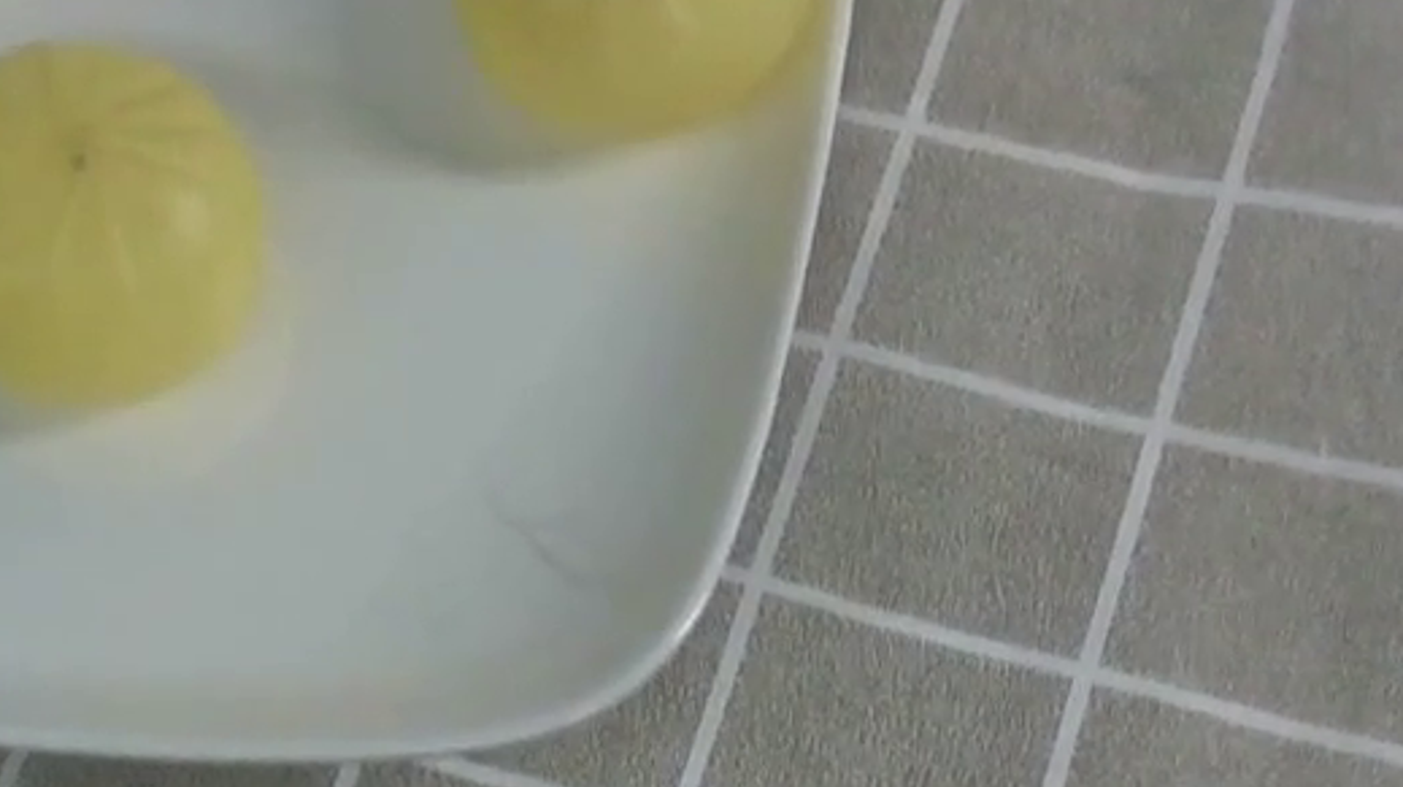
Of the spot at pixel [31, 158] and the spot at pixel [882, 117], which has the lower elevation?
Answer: spot at pixel [882, 117]
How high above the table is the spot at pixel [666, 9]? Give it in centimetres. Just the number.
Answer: 4.0
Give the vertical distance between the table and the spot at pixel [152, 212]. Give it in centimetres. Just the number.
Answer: 4.1
